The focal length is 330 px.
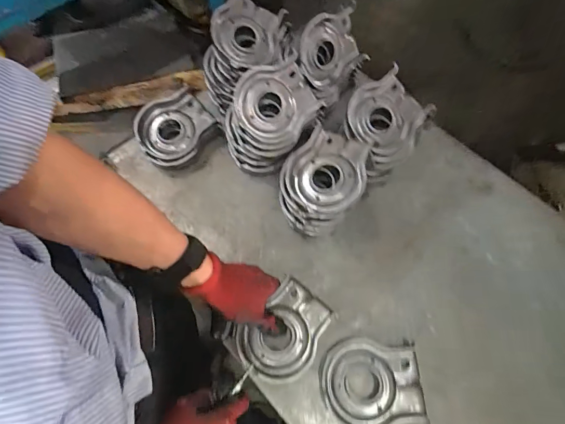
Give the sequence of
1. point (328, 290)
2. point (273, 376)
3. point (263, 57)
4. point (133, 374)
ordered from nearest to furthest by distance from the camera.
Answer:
point (133, 374) < point (273, 376) < point (328, 290) < point (263, 57)

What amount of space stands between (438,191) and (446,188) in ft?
0.047

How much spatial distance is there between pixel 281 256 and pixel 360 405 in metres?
0.215

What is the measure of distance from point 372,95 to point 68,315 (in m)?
0.468

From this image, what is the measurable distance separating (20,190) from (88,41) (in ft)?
4.588

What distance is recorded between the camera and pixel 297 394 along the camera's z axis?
0.423 metres

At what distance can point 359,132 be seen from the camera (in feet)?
1.656

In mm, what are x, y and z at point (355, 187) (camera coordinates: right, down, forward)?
(95, -32, 438)

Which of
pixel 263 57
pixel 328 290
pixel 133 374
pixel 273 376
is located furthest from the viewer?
pixel 263 57

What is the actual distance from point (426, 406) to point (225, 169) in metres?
0.442

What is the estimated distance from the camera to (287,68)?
0.489 metres

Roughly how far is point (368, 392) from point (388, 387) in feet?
0.085

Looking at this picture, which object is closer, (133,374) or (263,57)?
(133,374)

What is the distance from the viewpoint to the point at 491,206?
0.539 metres

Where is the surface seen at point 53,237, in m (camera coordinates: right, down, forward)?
(-0.183, 0.020, 0.267)

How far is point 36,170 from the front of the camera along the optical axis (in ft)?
0.757

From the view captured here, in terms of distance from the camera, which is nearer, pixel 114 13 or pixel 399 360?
pixel 399 360

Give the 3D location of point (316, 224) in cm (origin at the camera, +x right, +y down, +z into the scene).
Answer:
(4.7, 1.7, 45.8)

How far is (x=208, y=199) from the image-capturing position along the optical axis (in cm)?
54.2

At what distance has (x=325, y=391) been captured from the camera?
0.410 meters

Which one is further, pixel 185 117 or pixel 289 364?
pixel 185 117

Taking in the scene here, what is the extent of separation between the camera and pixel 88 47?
1.320 m

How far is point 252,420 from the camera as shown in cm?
93.3
